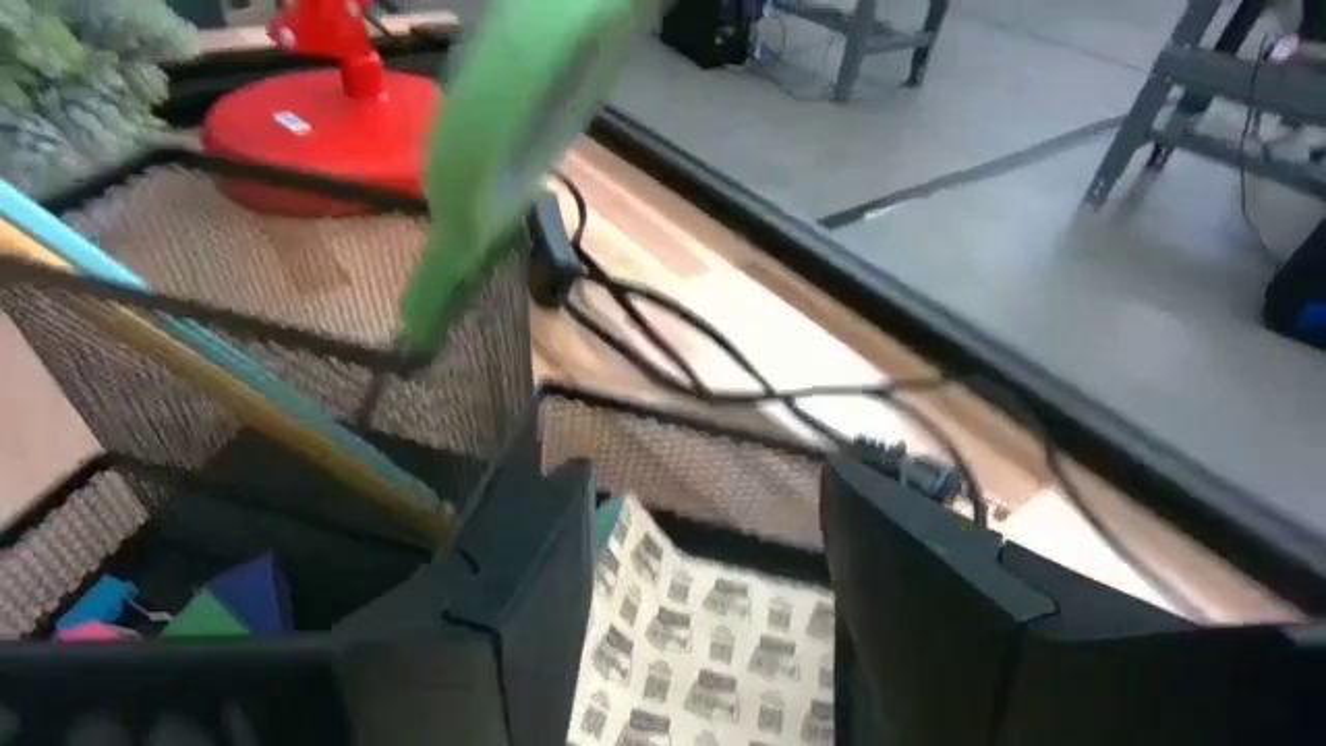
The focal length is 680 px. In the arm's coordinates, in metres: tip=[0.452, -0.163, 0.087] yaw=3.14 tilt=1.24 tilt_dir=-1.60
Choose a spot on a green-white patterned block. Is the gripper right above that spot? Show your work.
Green-white patterned block: pixel (713, 620)
Spot straight below the gripper: (677, 706)
Gap right in the picture ≈ 0.011 m
Gap up in the picture ≈ 0.024 m
Picture right, in the arm's axes = (cos(yaw), sin(yaw)) = (cos(3.14), sin(3.14)) = (-1.000, 0.002)
Picture up, in the arm's axes = (-sin(yaw), cos(yaw)) = (-0.002, -1.000)
Move = gap right × picture right + gap up × picture up = 0.011 × (-1.000, 0.002) + 0.024 × (-0.002, -1.000) = (-0.011, -0.024) m
New position = tip + move = (0.452, -0.163) + (-0.011, -0.024) = (0.441, -0.187) m
Length of the move = √((-0.011)² + (-0.024)²) = 0.026 m
Lined up (within 0.02 m)? 0.026 ≥ 0.02, so no
